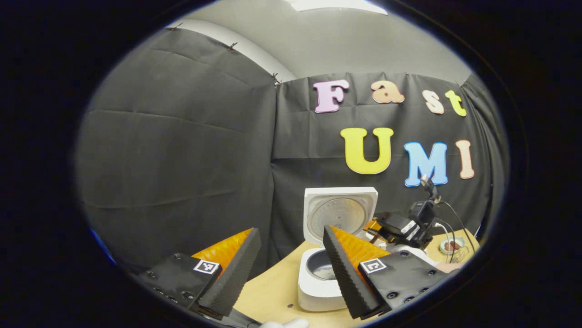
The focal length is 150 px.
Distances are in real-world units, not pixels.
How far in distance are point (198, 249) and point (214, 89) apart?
3.373ft

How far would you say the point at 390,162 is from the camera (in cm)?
79.1

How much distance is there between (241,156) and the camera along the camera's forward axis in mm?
867

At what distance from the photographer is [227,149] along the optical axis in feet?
2.538

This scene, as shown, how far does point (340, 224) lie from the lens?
47.9 centimetres

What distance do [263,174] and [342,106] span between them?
2.704 feet

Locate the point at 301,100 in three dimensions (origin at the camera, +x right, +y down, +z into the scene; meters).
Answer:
(0.074, -0.619, 1.124)

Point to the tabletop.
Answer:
(273,296)

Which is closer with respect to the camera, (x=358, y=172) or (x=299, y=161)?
(x=358, y=172)

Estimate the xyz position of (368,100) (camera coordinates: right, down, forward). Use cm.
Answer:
(57.2, -54.2, 88.2)

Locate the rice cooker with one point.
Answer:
(320, 284)

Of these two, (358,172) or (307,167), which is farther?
(307,167)

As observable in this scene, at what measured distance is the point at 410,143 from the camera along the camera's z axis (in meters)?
0.725

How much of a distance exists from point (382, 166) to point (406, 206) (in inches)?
14.35

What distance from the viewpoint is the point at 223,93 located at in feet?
2.382

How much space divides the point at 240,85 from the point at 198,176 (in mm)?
751

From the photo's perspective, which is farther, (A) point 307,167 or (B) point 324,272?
(A) point 307,167

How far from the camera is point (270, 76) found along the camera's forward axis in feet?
3.794

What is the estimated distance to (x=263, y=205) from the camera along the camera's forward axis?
1.001 metres
